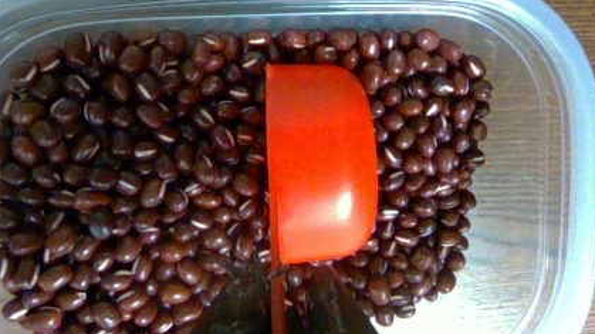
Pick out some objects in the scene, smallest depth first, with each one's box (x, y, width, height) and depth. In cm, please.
1. dark red bean: [10, 61, 30, 29], 10.8 cm
2. dark red bean: [7, 229, 37, 27], 11.0 cm
3. dark red bean: [64, 33, 28, 34], 11.1 cm
4. dark red bean: [20, 307, 42, 26], 11.2 cm
5. dark red bean: [54, 289, 34, 22], 11.3 cm
6. dark red bean: [91, 300, 30, 30], 11.6 cm
7. dark red bean: [278, 28, 30, 22], 12.6 cm
8. dark red bean: [328, 28, 28, 23], 13.0 cm
9. dark red bean: [358, 31, 23, 30], 13.2 cm
10. dark red bean: [359, 61, 24, 34], 13.3 cm
11. dark red bean: [460, 55, 26, 25], 13.3 cm
12. dark red bean: [366, 277, 25, 29], 14.2 cm
13. dark red bean: [375, 306, 20, 21], 14.4 cm
14. dark red bean: [436, 270, 20, 24], 15.0 cm
15. dark red bean: [444, 250, 22, 23], 15.1 cm

